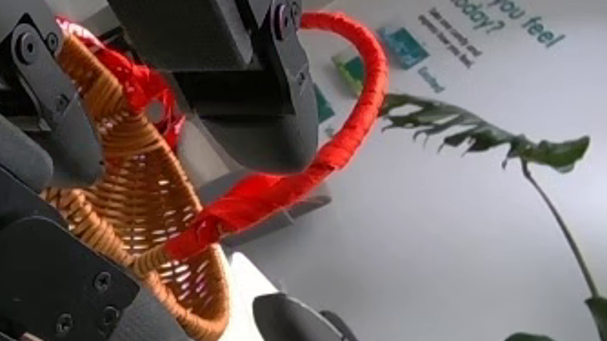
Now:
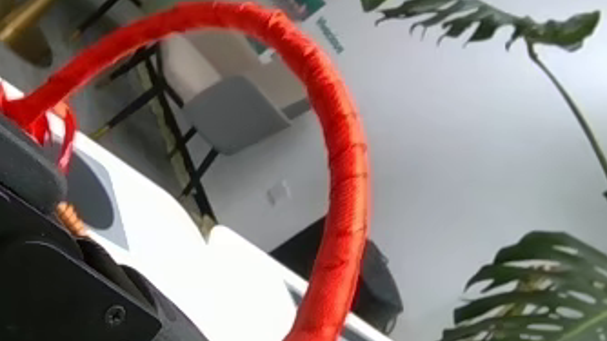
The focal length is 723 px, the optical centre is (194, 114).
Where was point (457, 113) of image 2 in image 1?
[453, 228]
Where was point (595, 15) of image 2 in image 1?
[585, 140]
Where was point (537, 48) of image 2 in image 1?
[530, 166]
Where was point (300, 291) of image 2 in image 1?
hidden
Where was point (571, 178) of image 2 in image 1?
[560, 301]
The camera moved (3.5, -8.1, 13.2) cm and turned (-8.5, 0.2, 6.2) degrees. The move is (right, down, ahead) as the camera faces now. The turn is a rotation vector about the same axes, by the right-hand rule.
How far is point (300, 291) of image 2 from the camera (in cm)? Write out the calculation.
Match in image 1: hidden, so can't triangulate
Depth by eye ≈ 80.6 cm
